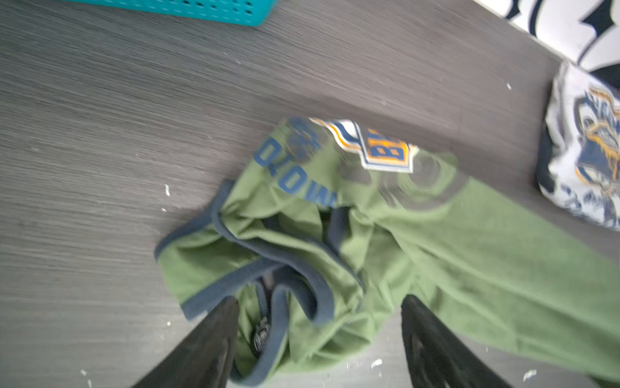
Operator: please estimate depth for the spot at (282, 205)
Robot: 19.7 cm.
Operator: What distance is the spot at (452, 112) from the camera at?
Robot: 32.4 cm.
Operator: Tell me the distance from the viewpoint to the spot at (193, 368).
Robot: 6.5 cm.
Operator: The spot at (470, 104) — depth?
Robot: 33.6 cm.
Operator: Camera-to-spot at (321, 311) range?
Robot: 17.5 cm.
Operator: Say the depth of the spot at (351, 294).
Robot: 19.3 cm.
